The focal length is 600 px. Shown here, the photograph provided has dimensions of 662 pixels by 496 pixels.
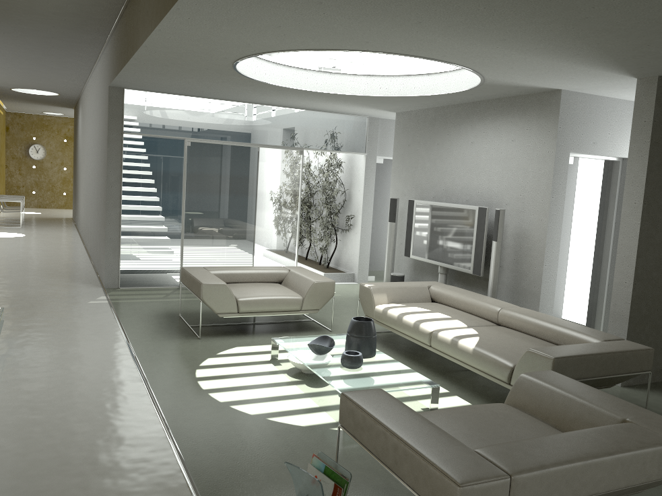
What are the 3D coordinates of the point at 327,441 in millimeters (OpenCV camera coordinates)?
(-22, 1238, 3828)

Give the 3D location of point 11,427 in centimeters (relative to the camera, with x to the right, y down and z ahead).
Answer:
(-200, 112, 373)

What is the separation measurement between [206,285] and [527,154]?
362 centimetres

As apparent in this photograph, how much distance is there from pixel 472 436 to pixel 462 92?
14.7 ft

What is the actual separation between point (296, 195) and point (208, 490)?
6.32m

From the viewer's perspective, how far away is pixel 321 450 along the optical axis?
145 inches

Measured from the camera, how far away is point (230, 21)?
4093mm

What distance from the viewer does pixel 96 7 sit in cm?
622

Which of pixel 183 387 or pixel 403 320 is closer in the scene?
pixel 183 387

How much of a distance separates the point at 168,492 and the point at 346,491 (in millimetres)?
971

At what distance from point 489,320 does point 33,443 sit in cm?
395

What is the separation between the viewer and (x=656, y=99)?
16.5 feet

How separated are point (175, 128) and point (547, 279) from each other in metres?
5.25

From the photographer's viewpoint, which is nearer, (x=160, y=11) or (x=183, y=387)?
(x=160, y=11)

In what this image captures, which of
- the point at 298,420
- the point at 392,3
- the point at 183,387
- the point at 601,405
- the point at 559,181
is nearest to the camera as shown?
the point at 601,405

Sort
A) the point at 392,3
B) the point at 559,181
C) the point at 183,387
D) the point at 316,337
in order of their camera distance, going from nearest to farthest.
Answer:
the point at 392,3 < the point at 183,387 < the point at 316,337 < the point at 559,181

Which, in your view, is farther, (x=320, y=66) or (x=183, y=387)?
(x=320, y=66)

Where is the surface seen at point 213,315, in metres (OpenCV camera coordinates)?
(-1.37, 0.79, 7.00)

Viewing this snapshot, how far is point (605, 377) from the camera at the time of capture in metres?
4.25

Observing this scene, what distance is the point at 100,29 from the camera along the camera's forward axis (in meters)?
7.23

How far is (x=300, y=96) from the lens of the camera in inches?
302

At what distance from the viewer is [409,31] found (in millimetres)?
4066

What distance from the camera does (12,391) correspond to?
14.2 feet
